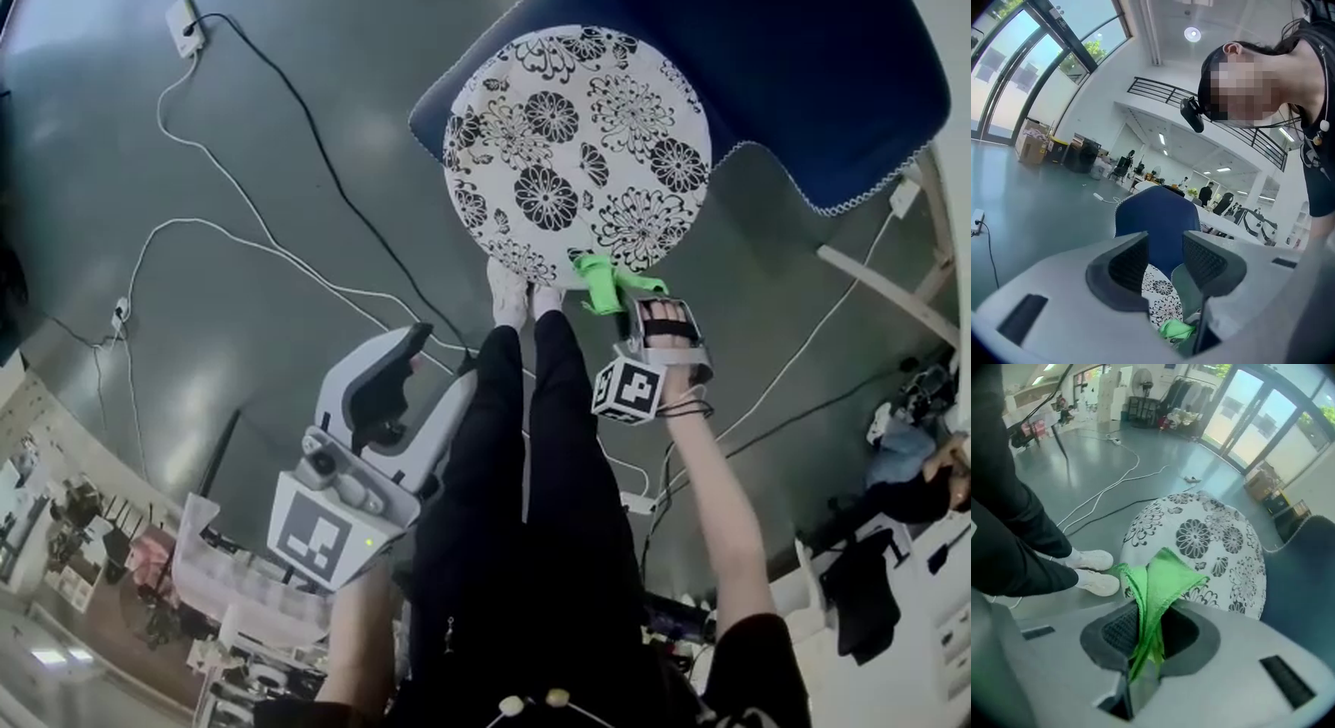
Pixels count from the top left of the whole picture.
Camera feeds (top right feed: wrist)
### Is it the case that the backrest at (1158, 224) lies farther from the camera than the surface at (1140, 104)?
No.

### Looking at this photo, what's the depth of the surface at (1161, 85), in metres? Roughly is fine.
2.8 metres.

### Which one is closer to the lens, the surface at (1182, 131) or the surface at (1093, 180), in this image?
The surface at (1093, 180).

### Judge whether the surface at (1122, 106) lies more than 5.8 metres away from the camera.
No.

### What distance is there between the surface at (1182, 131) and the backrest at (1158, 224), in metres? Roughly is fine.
3.7 metres.

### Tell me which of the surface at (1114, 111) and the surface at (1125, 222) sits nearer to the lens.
The surface at (1125, 222).

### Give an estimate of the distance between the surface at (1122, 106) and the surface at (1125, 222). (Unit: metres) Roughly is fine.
4.1 metres.

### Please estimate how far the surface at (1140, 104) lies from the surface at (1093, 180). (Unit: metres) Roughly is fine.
2.6 metres.

